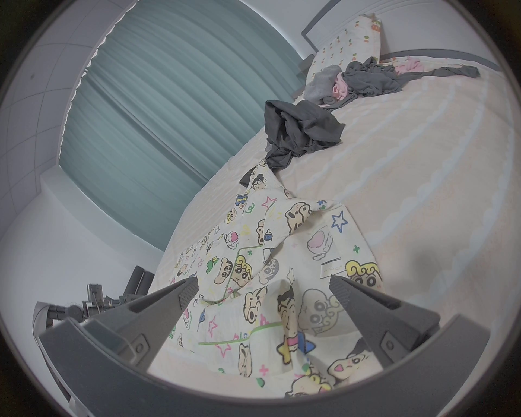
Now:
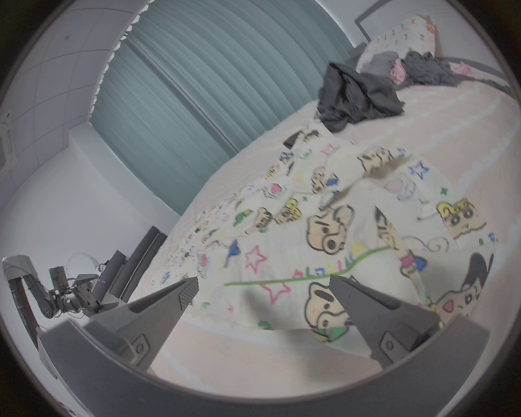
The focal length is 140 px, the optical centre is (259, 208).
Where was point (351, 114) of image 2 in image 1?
[293, 150]
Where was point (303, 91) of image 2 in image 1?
[260, 112]
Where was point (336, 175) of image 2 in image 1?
[270, 232]
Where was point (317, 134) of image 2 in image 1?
[262, 179]
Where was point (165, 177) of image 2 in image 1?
[141, 214]
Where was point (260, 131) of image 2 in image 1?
[225, 157]
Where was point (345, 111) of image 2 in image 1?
[287, 148]
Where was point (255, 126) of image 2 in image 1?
[220, 153]
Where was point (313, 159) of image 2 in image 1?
[256, 212]
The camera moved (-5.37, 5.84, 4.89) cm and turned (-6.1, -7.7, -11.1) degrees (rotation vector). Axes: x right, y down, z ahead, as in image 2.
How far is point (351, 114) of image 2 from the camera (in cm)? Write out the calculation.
In image 1: (293, 150)
Lens distortion: too large to triangulate
Depth: about 24.7 cm
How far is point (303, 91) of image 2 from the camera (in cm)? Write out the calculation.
In image 1: (260, 112)
Lens distortion: too large to triangulate
Depth: about 108.1 cm
